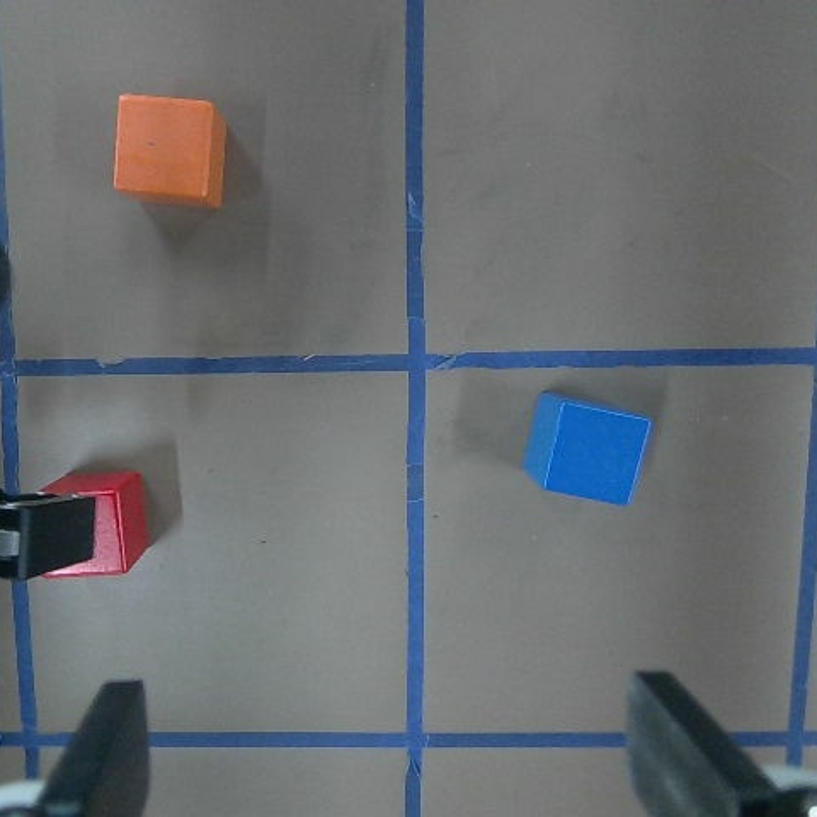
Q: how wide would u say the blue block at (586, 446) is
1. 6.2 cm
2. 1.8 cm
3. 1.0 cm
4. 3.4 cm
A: 1. 6.2 cm
